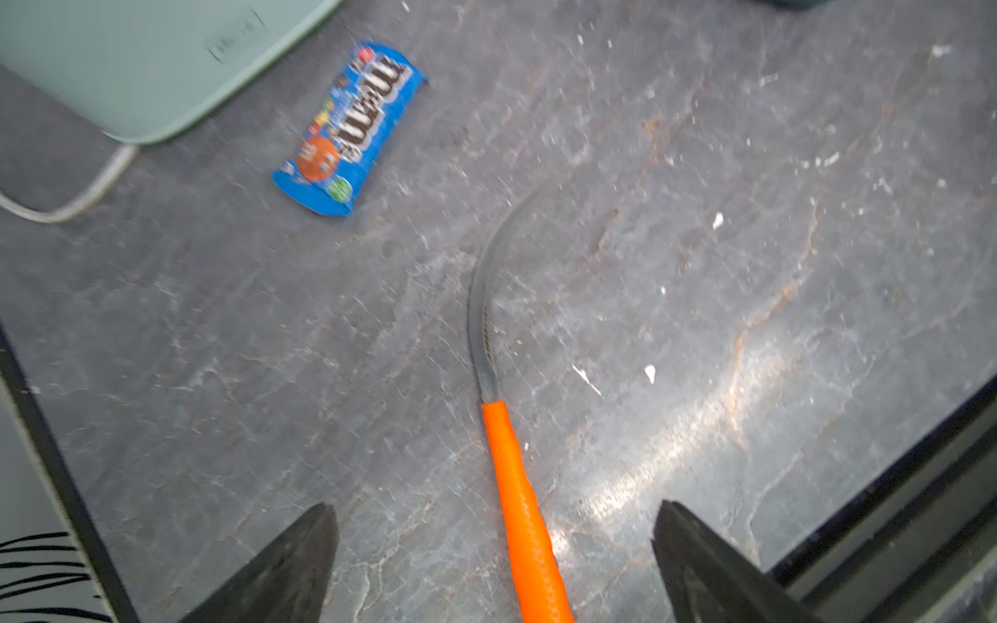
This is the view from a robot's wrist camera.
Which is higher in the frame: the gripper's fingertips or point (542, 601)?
The gripper's fingertips.
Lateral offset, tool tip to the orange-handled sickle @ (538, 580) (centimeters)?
Right by 2.6 centimetres.
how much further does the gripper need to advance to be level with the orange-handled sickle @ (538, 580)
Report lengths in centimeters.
5.7 centimetres.
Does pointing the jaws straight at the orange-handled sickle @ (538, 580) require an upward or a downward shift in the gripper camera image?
Down.
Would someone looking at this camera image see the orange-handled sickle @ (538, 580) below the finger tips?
Yes.
